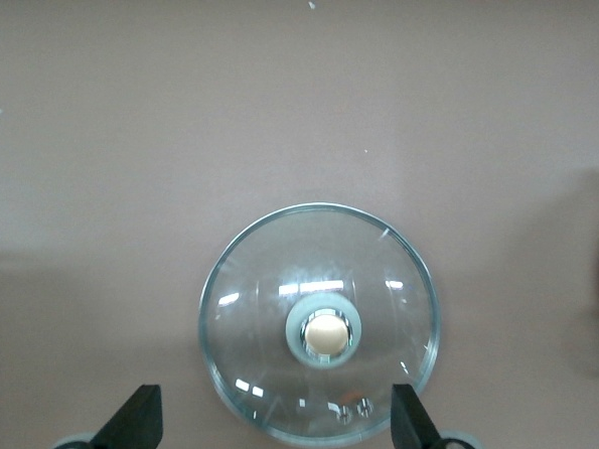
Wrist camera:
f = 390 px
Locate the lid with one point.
(319, 322)

